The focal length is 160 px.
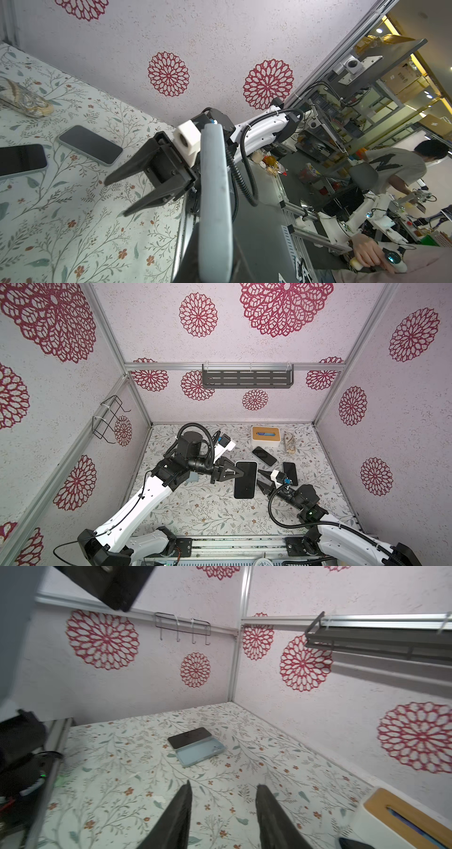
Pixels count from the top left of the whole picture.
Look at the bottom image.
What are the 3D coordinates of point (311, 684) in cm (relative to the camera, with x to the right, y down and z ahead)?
(33.6, -7.2, 61.2)

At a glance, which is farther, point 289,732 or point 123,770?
point 289,732

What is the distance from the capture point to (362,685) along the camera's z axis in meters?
0.49

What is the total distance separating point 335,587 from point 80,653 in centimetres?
87.6

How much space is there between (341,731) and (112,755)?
2.407 ft

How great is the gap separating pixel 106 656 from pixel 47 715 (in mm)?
271

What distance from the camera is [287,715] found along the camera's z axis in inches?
27.76

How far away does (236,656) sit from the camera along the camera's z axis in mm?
905

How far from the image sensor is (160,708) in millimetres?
774

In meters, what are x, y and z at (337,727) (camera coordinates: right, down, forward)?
(0.401, 0.076, 0.559)

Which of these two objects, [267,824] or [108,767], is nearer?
[267,824]

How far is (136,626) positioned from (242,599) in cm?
52.1

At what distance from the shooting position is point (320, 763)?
52.7 cm

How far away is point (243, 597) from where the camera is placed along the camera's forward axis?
31.58 inches

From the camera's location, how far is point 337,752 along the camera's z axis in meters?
0.56

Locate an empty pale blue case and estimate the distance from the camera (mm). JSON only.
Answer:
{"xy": [198, 751], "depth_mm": 498}

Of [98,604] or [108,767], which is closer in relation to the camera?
[108,767]

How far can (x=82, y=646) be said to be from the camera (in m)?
0.54
